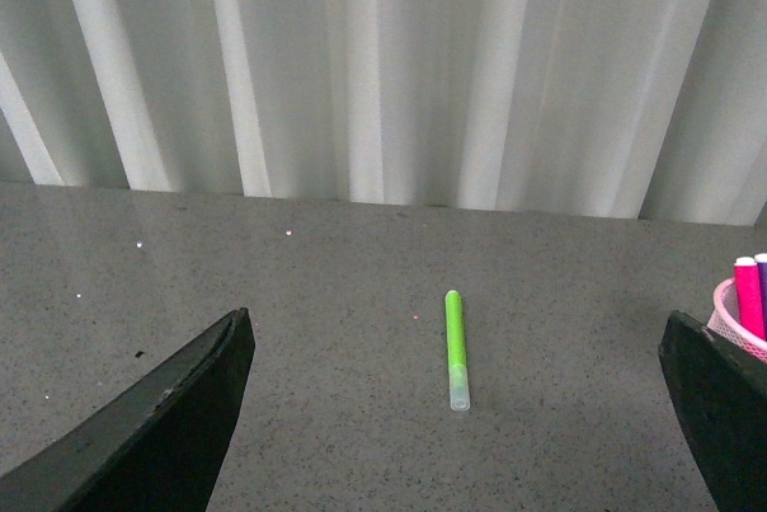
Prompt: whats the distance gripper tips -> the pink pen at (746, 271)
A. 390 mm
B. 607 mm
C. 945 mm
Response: A

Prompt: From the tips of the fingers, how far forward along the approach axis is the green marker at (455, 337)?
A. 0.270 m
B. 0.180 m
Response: A

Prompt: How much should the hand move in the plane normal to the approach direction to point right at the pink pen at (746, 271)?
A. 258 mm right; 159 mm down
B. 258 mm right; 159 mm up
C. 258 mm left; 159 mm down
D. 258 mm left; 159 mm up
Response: A

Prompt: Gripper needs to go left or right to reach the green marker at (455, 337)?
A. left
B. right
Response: B

